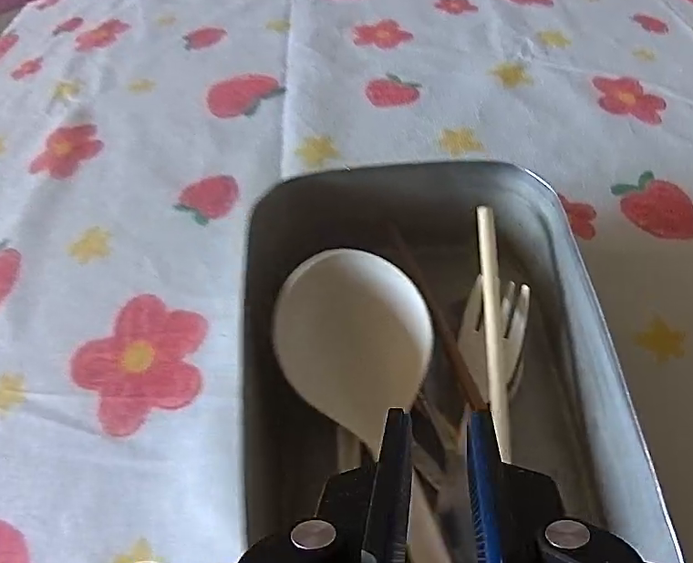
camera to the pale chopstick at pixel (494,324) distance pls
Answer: 7.9 inches
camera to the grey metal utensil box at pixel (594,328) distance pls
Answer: 7.0 inches
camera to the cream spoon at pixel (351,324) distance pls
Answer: 7.9 inches
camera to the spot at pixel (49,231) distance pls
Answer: 11.7 inches
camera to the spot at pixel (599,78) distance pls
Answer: 13.9 inches
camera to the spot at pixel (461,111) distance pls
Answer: 13.1 inches
